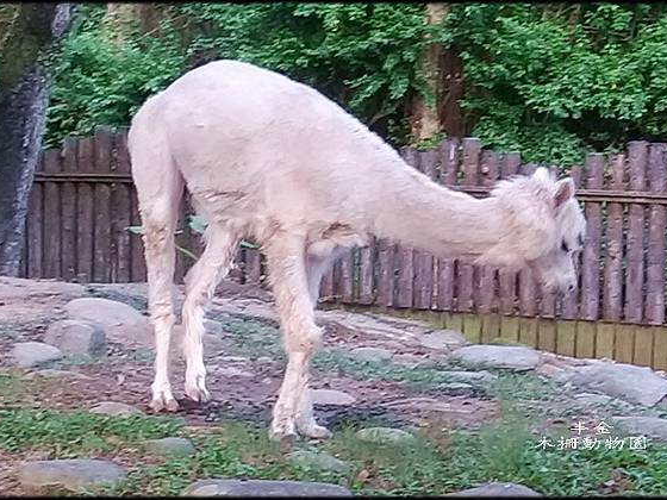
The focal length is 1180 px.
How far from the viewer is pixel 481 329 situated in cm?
974

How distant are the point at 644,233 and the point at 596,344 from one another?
3.19 ft

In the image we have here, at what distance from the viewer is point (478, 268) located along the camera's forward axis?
971 centimetres

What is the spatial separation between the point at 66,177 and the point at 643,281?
16.7ft

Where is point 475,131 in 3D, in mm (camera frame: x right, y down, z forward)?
(1329, -1106, 11033)

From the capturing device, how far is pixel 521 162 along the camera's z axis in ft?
32.4

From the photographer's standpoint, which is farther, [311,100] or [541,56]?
[541,56]

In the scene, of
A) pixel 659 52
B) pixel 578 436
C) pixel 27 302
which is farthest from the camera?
pixel 659 52

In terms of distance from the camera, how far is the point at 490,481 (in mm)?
4419

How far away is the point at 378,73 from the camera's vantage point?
1048cm

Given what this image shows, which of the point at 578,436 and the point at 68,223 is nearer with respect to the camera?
the point at 578,436

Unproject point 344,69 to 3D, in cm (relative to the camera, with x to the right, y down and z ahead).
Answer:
(10, -162, 1062)

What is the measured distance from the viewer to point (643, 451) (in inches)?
197

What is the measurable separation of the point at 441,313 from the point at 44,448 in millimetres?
5492

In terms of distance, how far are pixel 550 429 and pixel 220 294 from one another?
4.84 metres

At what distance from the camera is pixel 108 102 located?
11.2 metres

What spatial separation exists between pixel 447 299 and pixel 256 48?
8.46ft

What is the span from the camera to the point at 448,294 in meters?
9.79

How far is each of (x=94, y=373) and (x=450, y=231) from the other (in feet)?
7.68

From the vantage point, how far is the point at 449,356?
817 centimetres

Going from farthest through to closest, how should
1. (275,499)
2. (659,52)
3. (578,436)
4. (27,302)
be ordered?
(659,52) → (27,302) → (578,436) → (275,499)

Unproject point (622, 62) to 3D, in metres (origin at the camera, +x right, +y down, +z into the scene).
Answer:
(2.53, -1.65, 10.37)

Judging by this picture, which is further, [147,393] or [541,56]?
[541,56]
